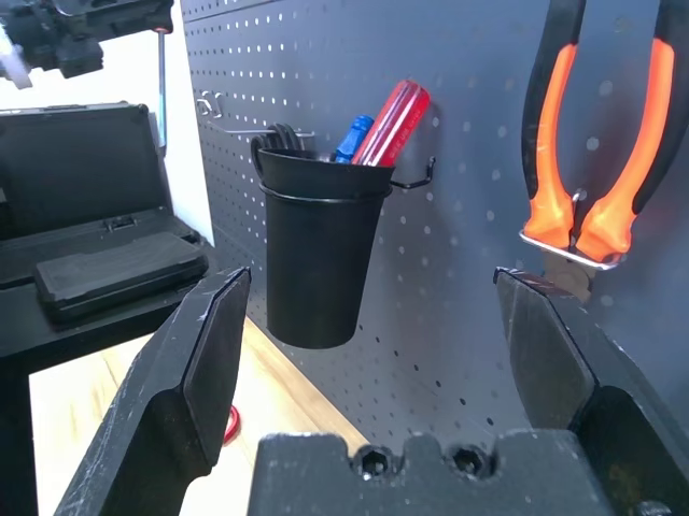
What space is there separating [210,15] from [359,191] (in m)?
0.40

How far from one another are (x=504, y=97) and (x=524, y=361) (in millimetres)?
173

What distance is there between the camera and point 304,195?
0.24 metres

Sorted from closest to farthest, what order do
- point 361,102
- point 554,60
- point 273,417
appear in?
point 554,60, point 361,102, point 273,417

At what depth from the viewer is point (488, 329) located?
10.88 inches

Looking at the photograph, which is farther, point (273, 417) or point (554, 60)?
point (273, 417)

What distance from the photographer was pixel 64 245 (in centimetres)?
107.3

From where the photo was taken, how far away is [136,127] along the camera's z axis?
1182mm

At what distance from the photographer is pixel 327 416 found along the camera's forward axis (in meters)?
0.48

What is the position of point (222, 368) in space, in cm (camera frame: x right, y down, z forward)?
(-2.8, 2.6, 10.0)

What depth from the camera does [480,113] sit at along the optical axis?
24.3 cm

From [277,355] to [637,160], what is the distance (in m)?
0.49

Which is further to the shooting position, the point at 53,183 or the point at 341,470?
the point at 53,183

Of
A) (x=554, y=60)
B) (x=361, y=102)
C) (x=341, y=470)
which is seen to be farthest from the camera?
(x=361, y=102)

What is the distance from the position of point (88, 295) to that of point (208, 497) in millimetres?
625

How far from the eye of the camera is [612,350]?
8.2 centimetres

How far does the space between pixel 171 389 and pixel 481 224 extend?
0.22 metres

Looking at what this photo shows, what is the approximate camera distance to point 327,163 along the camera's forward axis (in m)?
0.23

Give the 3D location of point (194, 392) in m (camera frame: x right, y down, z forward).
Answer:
(-0.028, 0.026, 0.081)

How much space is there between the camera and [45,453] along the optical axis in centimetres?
43.0

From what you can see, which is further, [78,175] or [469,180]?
[78,175]

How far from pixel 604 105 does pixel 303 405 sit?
0.42 m

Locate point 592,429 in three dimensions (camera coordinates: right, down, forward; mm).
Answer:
(47, 33, 79)
